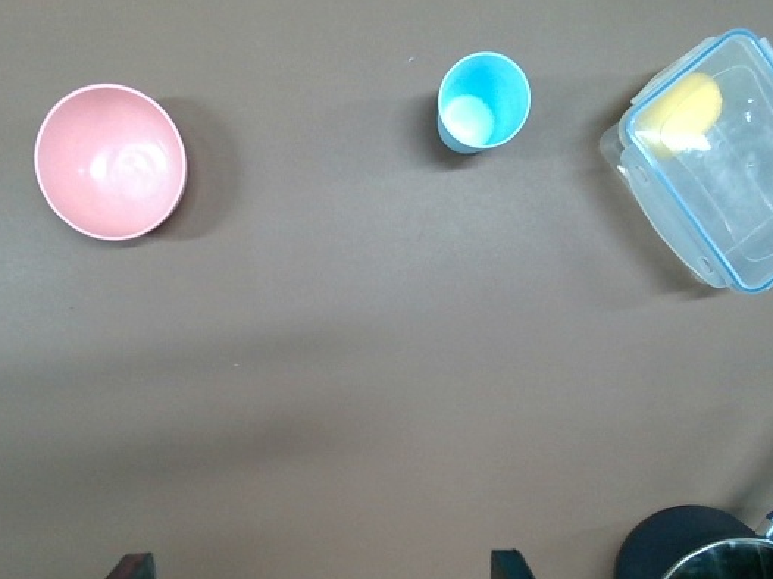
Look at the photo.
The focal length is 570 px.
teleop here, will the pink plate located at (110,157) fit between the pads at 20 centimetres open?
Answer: Yep
